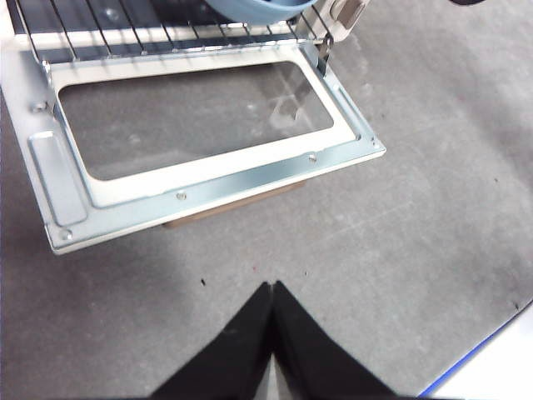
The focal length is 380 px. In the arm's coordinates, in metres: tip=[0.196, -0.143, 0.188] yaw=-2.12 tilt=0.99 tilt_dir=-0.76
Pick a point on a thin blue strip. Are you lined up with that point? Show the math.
Thin blue strip: pixel (459, 364)
Going straight down, the gripper lands at: (197, 378)
Gap right in the image ≈ 0.230 m
Gap up in the image ≈ 0.025 m
Image right, in the arm's axes = (cos(yaw), sin(yaw)) = (cos(-2.12), sin(-2.12)) = (-0.522, -0.853)
Image up, in the arm's axes = (-sin(yaw), cos(yaw)) = (0.853, -0.522)
Move = gap right × image right + gap up × image up = 0.230 × (-0.522, -0.853) + 0.025 × (0.853, -0.522) = (-0.099, -0.209) m
Target = tip + move = (0.196, -0.143) + (-0.099, -0.209) = (0.097, -0.352) m
Length of the move = √((-0.099)² + (-0.209)²) = 0.231 m
Lined up (within 0.02 m)? 0.231 ≥ 0.02, so no
